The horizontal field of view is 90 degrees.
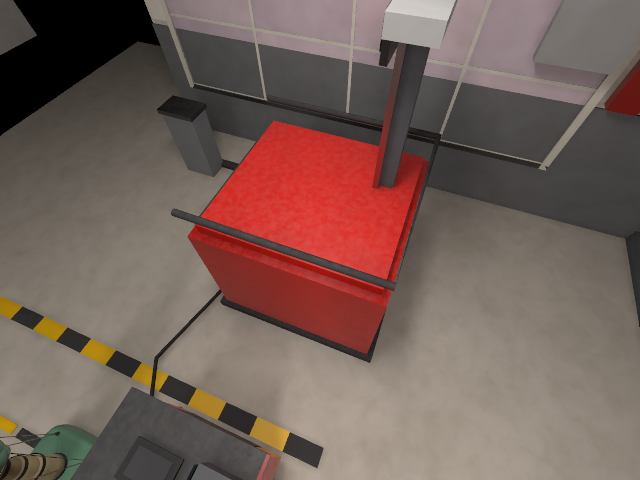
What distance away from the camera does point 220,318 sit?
122.03 inches

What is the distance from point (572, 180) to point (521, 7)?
179.5 centimetres

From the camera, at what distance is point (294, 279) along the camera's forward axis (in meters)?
2.075

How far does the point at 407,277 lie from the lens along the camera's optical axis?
332.6 centimetres

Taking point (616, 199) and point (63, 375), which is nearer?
point (63, 375)

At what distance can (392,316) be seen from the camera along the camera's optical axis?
309.3cm

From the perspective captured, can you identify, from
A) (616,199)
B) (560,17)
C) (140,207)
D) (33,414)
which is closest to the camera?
(560,17)

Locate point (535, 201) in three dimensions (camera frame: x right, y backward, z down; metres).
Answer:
(2.441, -3.619, -0.436)

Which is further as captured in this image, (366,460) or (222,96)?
(222,96)

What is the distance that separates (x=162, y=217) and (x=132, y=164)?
3.688 feet

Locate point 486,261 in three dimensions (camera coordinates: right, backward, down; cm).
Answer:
(178.3, -342.2, 23.0)

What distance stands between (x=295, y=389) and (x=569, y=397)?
2.307 m

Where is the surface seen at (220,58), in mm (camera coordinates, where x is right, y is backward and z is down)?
(-1148, -3687, -2095)

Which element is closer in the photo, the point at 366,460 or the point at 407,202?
the point at 407,202

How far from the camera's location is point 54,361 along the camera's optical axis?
9.484ft

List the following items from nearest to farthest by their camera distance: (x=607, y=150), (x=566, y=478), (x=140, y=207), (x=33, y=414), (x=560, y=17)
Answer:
(x=560, y=17) → (x=566, y=478) → (x=33, y=414) → (x=607, y=150) → (x=140, y=207)

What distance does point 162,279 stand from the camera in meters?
3.342

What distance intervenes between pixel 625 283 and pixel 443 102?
262.1 cm

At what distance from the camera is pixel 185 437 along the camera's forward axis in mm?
1801

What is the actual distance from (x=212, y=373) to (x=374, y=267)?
6.078 feet

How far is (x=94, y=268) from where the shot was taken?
11.234 ft

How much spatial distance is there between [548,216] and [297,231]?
3.241 meters

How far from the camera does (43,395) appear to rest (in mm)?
2734
